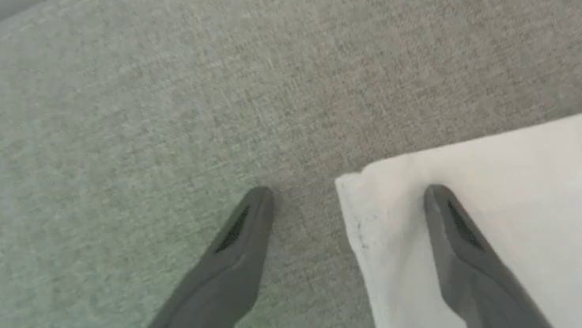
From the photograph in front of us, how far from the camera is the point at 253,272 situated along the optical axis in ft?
0.28

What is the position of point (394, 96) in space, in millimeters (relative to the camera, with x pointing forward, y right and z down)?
(107, 29, -19)

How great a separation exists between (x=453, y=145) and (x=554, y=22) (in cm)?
5.0

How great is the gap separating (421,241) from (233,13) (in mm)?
83

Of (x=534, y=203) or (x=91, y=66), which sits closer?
(x=534, y=203)

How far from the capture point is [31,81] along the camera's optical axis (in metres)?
0.12

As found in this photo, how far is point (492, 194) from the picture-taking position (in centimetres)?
10.0

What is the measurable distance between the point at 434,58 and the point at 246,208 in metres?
0.07

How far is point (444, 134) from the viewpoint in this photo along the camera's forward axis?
4.07 inches

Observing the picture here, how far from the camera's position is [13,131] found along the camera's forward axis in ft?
0.40

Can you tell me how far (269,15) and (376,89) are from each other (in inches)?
1.49

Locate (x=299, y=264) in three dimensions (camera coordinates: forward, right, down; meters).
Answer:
(0.106, 0.002, 0.026)

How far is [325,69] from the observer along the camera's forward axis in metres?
0.11

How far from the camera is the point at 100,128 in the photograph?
0.386ft

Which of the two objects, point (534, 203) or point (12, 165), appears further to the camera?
point (12, 165)

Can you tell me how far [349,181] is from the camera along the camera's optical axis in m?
0.11

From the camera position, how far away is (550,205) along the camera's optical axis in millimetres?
96

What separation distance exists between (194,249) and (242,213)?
24 millimetres

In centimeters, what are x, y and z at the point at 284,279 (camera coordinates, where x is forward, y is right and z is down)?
(10.6, -0.1, 3.0)

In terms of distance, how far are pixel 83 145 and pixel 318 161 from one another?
0.06m
